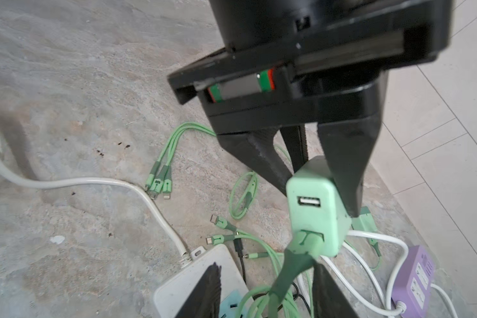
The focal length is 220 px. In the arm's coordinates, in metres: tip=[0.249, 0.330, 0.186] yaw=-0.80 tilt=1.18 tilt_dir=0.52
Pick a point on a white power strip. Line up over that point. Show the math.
White power strip: at (170, 296)
Spot straight below the gripper: (178, 303)
Error right in the picture ≈ -0.008 m
Error up in the picture ≈ 0.005 m
Picture right, in the arm's axes = (cos(yaw), sin(yaw)) = (cos(-0.80), sin(-0.80)) = (0.697, -0.717)
Picture up, in the arm's axes = (-sin(yaw), cos(yaw)) = (0.717, 0.697)
Move = error right · picture right + error up · picture up = -0.008 · (0.697, -0.717) + 0.005 · (0.717, 0.697) = (-0.002, 0.009) m
Goal = tip + move = (0.249, 0.330) + (-0.002, 0.009) = (0.247, 0.339) m
Distance to move = √((-0.002)² + 0.009²) = 0.009 m
Lined up before moving (within 0.02 m)? 0.009 < 0.02, so yes
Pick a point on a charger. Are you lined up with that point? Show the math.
Charger: at (318, 214)
Spot straight below the gripper: (178, 303)
Error right in the picture ≈ 0.022 m
Error up in the picture ≈ 0.025 m
Picture right, in the arm's axes = (cos(yaw), sin(yaw)) = (cos(-0.80), sin(-0.80)) = (0.697, -0.717)
Picture up, in the arm's axes = (-sin(yaw), cos(yaw)) = (0.717, 0.697)
Move = error right · picture right + error up · picture up = 0.022 · (0.697, -0.717) + 0.025 · (0.717, 0.697) = (0.033, 0.002) m
Goal = tip + move = (0.249, 0.330) + (0.033, 0.002) = (0.282, 0.332) m
Distance to move = √(0.033² + 0.002²) = 0.033 m
Lined up (within 0.02 m)? 0.033 ≥ 0.02, so no
